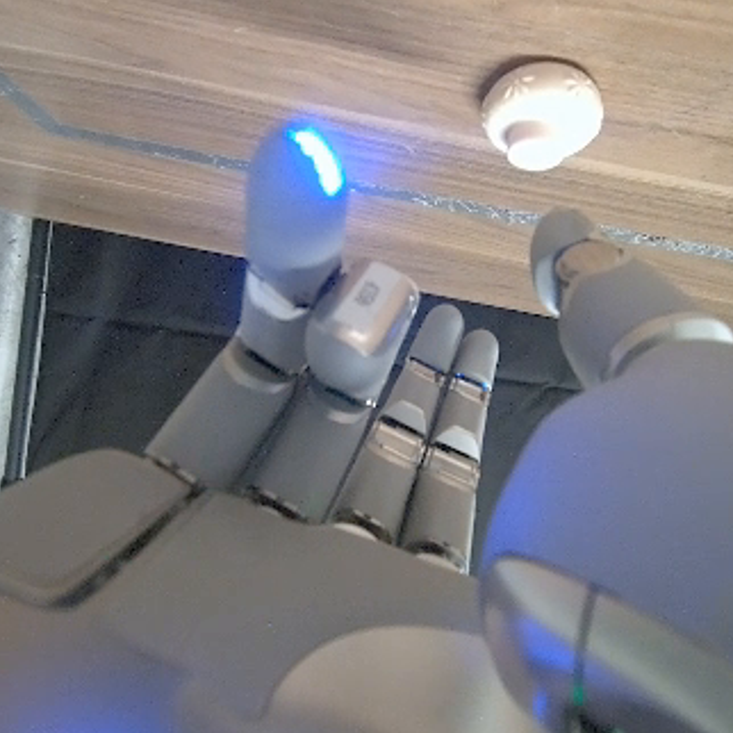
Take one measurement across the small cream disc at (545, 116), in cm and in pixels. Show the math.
Actual size ≈ 4.3 cm
Endpoints: (507, 73), (577, 151)
Apparent size = √((577 - 507)² + (151 - 73)²) = 105 px
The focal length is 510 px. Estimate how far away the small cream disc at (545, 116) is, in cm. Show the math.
Depth = focal length · actual size / apparent size = 510 · 4.3 / 105 = 20.9 cm
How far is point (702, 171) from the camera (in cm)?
25.5
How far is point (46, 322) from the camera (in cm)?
63.6
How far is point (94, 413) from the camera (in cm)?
64.3
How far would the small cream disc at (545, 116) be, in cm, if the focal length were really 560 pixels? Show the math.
Depth = focal length · actual size / apparent size = 560 · 4.3 / 105 = 22.9 cm
